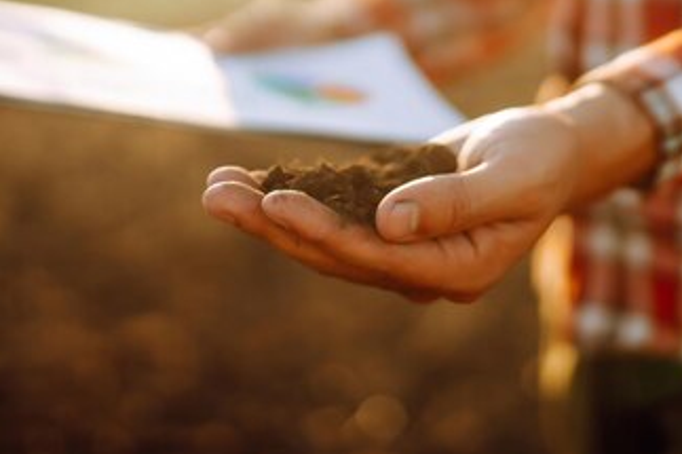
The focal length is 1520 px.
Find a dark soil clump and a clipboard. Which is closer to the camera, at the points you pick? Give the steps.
Dark soil clump: pixel (362, 178), depth ≈ 60.6 cm
Clipboard: pixel (167, 74), depth ≈ 80.9 cm
Comparison: 60.6 < 80.9
Closer: dark soil clump
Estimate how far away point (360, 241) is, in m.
0.574
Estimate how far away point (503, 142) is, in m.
0.603
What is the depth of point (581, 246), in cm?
82.9
